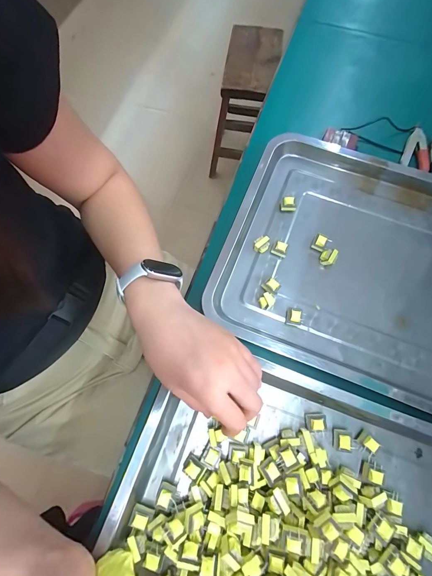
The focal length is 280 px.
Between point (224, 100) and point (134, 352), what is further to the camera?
point (224, 100)

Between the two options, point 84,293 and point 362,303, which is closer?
point 362,303

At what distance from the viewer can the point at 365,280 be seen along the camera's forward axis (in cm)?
34.5

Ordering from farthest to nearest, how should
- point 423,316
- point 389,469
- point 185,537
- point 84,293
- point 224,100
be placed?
point 224,100 > point 84,293 > point 423,316 > point 389,469 > point 185,537

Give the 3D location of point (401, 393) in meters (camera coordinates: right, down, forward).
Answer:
(0.198, 0.112, 0.296)

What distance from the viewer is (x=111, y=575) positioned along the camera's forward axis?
0.239 m

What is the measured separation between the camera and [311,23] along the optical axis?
20.86 inches

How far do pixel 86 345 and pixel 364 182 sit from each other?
0.446 meters

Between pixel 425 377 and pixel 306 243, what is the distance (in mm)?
204

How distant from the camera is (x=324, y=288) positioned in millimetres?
347

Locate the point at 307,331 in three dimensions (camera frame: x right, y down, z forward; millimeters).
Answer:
(111, 51, 335)

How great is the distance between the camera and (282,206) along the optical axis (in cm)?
36.9

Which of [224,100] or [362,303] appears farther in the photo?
[224,100]

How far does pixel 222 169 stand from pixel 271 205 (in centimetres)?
97.5

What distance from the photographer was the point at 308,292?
0.348 metres

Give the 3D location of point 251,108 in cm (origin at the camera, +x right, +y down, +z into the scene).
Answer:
(15.0, -74.7, 113.7)

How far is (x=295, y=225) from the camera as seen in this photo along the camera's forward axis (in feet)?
1.211

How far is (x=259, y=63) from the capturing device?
0.935m

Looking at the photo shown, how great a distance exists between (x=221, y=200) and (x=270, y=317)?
43.78 inches

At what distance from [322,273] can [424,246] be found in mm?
135

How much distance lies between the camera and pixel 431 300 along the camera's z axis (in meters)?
0.334

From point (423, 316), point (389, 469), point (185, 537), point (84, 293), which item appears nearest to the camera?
point (185, 537)

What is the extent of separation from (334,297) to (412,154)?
25.7 cm
